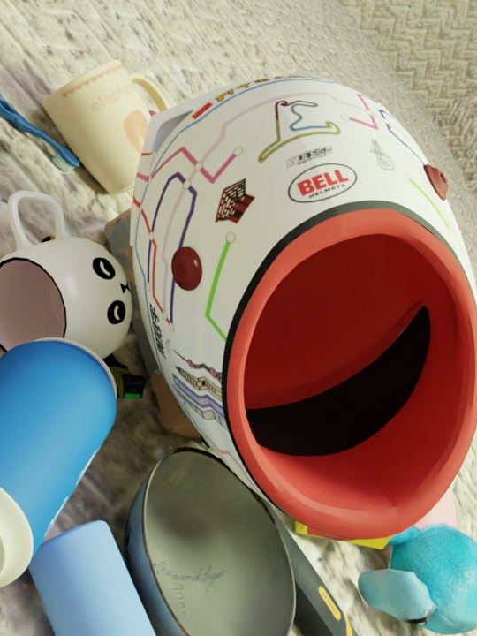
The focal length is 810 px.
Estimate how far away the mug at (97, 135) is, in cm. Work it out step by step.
Endpoints: (64, 84), (132, 187)
Actual span ≈ 11.6 cm
Span in pixels = √((132 - 64)² + (187 - 84)²) = 123 px
Distance from the camera = focal length · actual span / span in pixels = 810 · 11.6 / 123 = 76.4 cm
